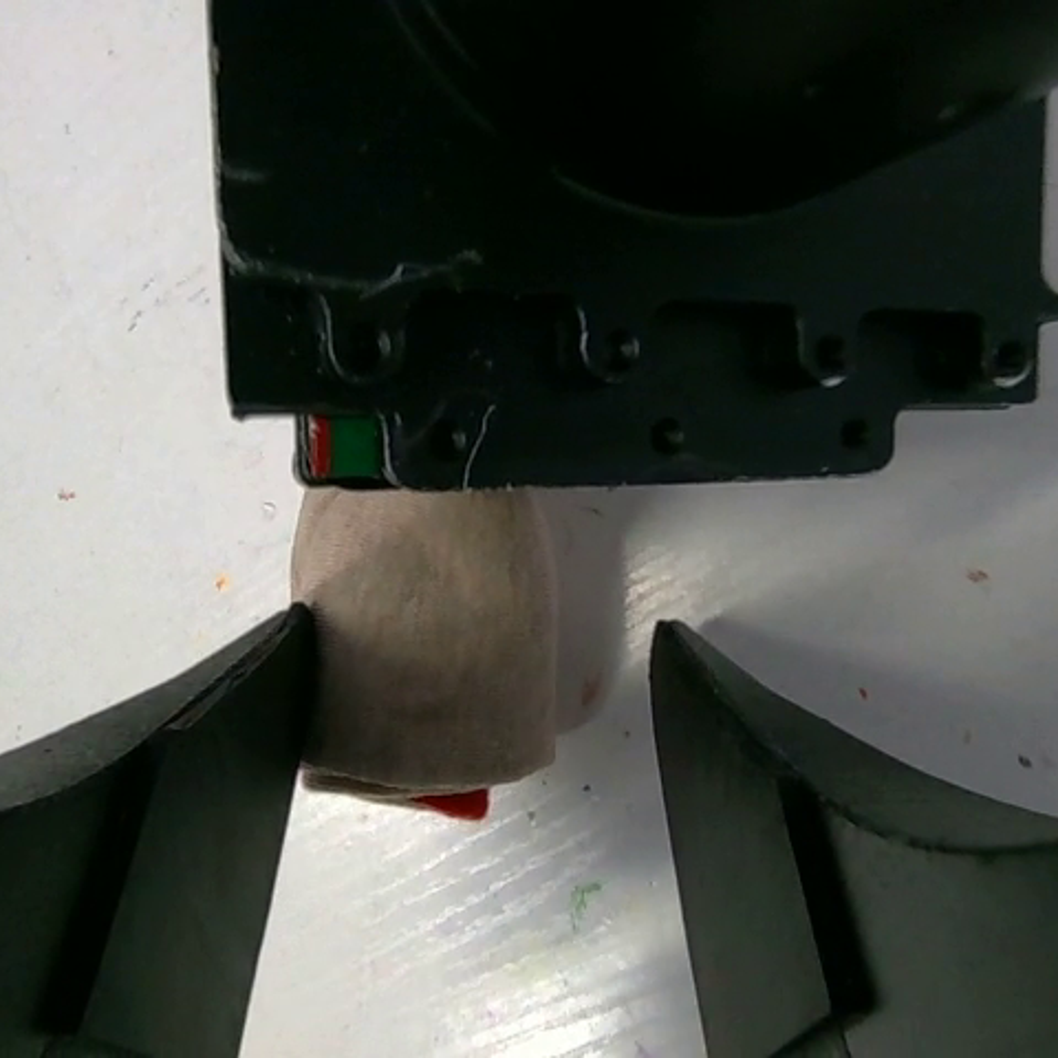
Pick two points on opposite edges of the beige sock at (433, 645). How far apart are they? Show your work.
True size ~ 3.9 cm
Edge pixels: (320, 645), (554, 645)
Size in the image = 554 - 320 = 234 px
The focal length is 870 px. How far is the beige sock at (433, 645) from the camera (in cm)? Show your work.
Distance = focal length * true size / size in the image = 870 * 3.9 / 234 = 14.5 cm
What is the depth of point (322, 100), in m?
0.062
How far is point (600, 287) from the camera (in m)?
0.070
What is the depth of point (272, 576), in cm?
20.1
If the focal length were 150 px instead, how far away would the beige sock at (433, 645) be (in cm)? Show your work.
Distance = focal length * true size / size in the image = 150 * 3.9 / 234 = 2.5 cm
